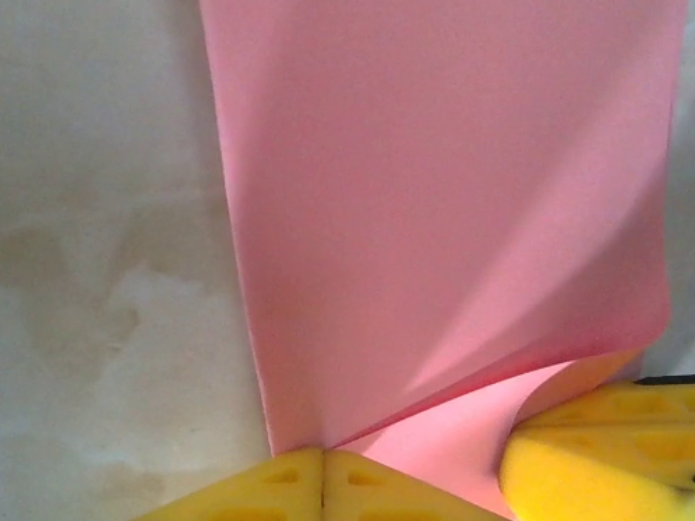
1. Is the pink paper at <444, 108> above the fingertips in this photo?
yes
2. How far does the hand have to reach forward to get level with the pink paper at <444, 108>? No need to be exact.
2 centimeters
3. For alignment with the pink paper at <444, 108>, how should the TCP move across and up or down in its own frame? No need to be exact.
right: 2 centimeters; up: 6 centimeters
